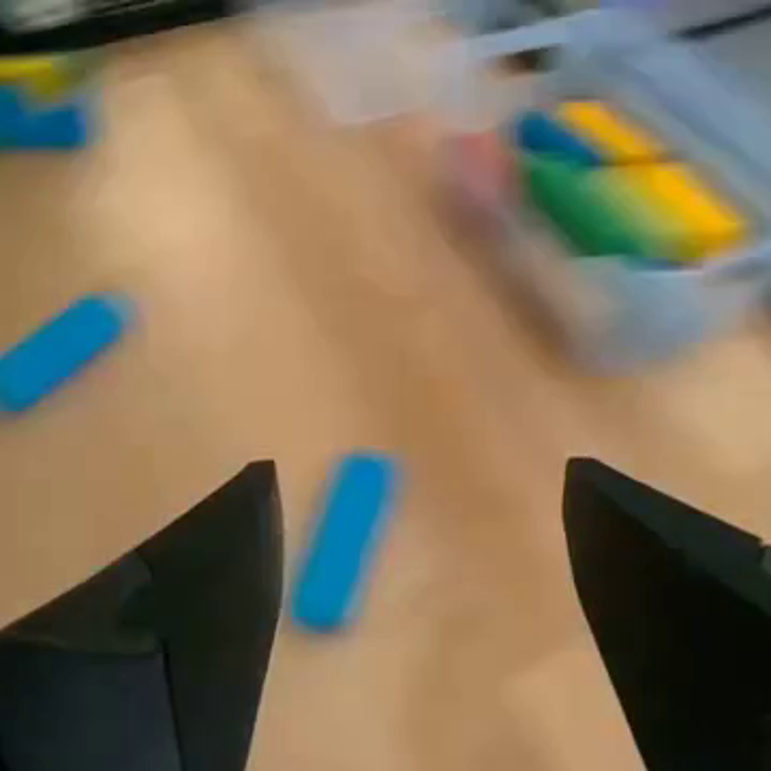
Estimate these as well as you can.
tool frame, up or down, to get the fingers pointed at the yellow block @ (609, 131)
Move up.
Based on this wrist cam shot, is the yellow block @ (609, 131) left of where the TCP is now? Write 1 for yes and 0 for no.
0
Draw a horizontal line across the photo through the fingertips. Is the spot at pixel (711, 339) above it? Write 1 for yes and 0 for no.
1.
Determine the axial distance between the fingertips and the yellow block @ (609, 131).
Close to 347 mm.
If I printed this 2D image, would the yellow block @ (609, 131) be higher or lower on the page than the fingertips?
The yellow block @ (609, 131) is higher in the 2D image.
